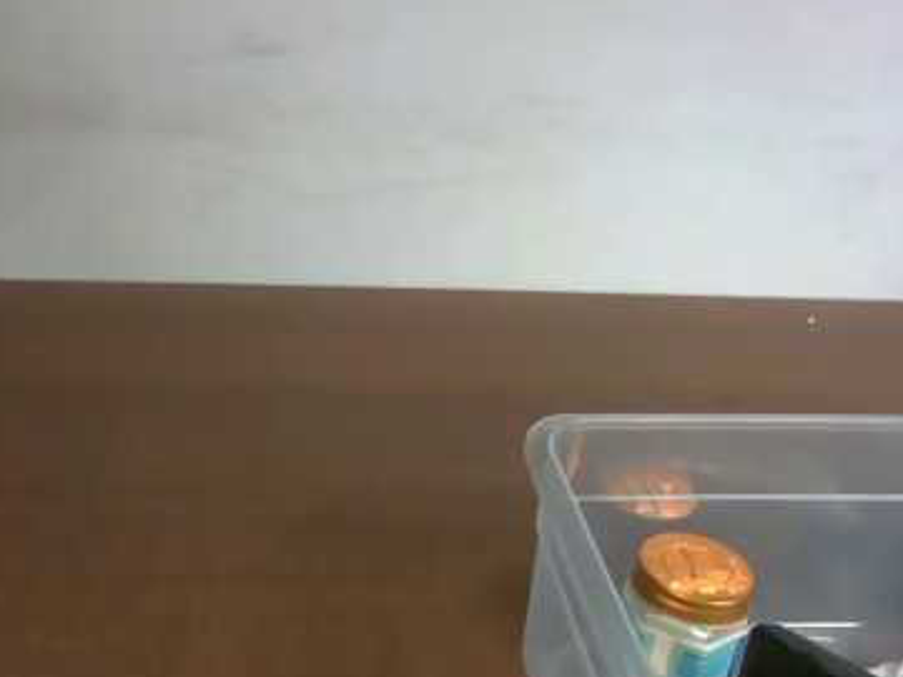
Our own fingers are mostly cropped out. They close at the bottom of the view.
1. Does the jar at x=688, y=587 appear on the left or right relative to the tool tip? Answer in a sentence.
In this image, the jar at x=688, y=587 sits on the gripper's right.
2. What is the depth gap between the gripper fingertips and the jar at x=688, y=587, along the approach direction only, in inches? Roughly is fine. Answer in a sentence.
Along the gripper's pointing direction, the jar at x=688, y=587 lies ahead of the fingertips by 5 inches.
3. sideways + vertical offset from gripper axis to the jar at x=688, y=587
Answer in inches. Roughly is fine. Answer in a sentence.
The in-plane displacement from the gripper axis to the jar at x=688, y=587 amounts to 4 inches to the right and 4 inches down.
